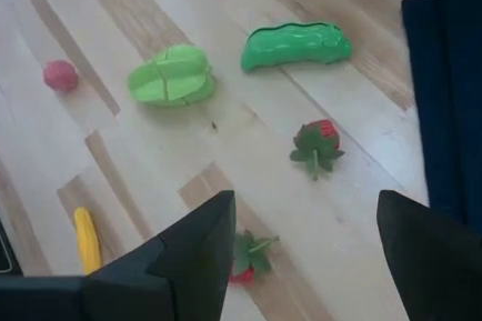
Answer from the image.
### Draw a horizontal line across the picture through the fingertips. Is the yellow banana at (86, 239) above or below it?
The yellow banana at (86, 239) appears below the fingertips in the picture.

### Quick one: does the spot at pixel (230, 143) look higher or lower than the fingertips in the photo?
In the photo, the spot at pixel (230, 143) appears higher than the fingertips.

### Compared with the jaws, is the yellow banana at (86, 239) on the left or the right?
That's left.

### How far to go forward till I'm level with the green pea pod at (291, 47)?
20.7 centimetres along the approach axis.

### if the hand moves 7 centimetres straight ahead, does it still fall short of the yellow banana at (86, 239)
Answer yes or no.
Yes.

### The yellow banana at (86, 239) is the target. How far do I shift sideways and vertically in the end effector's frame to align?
Shift 15.9 centimetres left and 11.5 centimetres down.

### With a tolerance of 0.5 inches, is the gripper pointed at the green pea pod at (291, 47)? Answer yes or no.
No.

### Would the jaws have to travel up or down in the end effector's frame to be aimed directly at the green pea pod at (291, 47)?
It's up.

